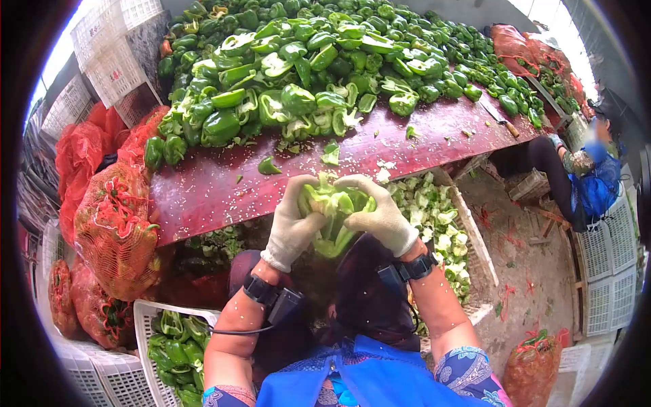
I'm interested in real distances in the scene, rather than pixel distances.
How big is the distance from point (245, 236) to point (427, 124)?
788 millimetres

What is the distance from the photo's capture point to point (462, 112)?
687 mm

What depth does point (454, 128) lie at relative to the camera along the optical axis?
627 mm

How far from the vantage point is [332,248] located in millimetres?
337

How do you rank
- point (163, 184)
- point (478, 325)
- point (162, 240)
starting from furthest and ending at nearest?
point (478, 325), point (163, 184), point (162, 240)

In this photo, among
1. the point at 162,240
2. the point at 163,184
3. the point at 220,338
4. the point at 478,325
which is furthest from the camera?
the point at 478,325

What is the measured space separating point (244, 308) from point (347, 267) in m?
0.218

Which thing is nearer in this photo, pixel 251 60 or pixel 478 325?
pixel 251 60

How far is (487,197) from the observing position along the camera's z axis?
3.028 feet

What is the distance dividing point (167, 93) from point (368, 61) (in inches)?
33.31

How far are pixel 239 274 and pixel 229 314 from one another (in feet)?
0.280

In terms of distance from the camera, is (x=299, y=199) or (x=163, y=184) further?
(x=163, y=184)

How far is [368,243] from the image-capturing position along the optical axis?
0.393 m

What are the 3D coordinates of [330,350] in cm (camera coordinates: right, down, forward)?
(-1.2, 29.3, 32.4)

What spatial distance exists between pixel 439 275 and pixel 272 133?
541 millimetres

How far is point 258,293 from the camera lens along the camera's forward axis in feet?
0.901

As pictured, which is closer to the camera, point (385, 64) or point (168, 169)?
point (168, 169)

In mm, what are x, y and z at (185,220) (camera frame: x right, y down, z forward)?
(-389, 57, 434)

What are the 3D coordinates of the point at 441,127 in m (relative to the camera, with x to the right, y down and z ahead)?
(0.361, -0.245, 0.621)

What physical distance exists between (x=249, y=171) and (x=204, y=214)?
0.162m

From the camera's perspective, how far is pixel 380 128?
0.592 metres

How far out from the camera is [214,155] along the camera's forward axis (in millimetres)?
520

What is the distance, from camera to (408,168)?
0.535 metres
